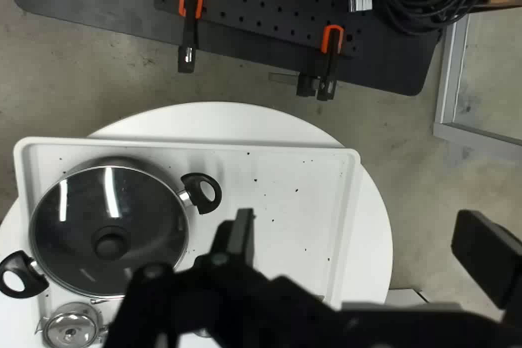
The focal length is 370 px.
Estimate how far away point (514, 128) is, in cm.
185.4
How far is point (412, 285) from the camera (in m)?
2.128
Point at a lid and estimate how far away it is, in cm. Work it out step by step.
Position in the image: (128, 215)
Edges: (42, 264), (172, 191)
Size in pixels = sqrt((172 - 42)^2 + (264 - 191)^2) = 149 px
True size ≈ 24.8 cm
Distance from the camera = focal length * true size / size in pixels = 370 * 24.8 / 149 = 61.6 cm
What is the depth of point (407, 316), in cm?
9.6
